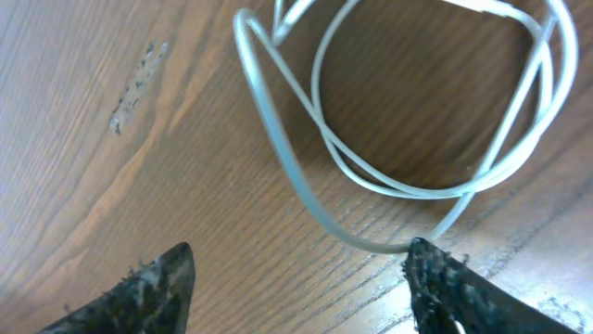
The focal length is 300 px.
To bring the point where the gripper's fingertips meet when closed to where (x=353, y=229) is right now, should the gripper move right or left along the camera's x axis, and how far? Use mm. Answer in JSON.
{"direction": "right", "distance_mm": 29}

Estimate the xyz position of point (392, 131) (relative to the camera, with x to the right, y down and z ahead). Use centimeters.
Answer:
(4.4, -1.5, 13.3)

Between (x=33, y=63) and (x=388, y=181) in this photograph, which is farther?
(x=33, y=63)

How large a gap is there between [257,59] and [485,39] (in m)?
0.105

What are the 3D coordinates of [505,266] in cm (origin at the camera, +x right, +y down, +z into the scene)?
(8.3, 4.0, 11.7)

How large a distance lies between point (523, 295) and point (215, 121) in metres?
0.168

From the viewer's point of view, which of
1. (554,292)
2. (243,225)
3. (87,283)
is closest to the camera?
(554,292)

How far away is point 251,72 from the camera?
165mm

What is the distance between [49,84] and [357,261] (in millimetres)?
294

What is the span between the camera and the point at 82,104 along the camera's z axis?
24.0 cm

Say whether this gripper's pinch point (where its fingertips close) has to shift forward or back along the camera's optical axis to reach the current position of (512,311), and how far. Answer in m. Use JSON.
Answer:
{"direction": "back", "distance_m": 0.037}

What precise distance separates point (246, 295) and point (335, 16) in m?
0.159

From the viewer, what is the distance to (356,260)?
0.145m

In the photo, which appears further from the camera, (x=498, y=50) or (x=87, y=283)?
(x=87, y=283)

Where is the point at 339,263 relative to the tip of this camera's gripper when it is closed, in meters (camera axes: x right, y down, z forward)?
(0.023, 0.013, 0.054)

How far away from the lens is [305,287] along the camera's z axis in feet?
0.521

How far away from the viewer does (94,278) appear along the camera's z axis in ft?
0.822

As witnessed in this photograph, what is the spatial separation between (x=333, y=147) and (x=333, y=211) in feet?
0.103

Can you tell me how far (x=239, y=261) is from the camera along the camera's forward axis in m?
0.178

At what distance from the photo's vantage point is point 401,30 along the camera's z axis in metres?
0.128

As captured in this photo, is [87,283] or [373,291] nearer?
[373,291]

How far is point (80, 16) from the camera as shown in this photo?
0.763ft

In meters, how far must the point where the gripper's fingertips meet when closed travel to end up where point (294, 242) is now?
0.065

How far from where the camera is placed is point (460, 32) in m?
0.118

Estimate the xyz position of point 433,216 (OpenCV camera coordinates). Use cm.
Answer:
(5.9, 2.2, 12.8)

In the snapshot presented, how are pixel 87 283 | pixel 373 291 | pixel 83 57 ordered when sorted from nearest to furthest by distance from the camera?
1. pixel 373 291
2. pixel 83 57
3. pixel 87 283

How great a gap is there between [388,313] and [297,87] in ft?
0.384
